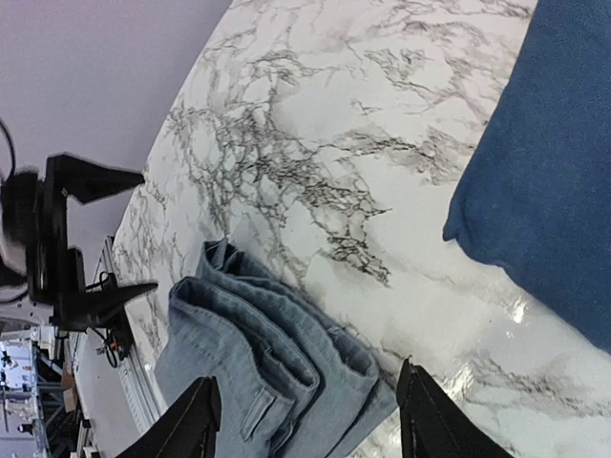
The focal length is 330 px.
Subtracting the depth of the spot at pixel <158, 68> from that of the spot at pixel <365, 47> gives -27.0 cm.
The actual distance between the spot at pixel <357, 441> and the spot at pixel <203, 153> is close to 40.3 cm.
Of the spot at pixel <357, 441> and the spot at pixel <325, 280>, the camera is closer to the spot at pixel <357, 441>.
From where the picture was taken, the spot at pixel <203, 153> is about 45.2 cm away.
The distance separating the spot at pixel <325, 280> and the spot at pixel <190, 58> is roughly 54.5 cm.
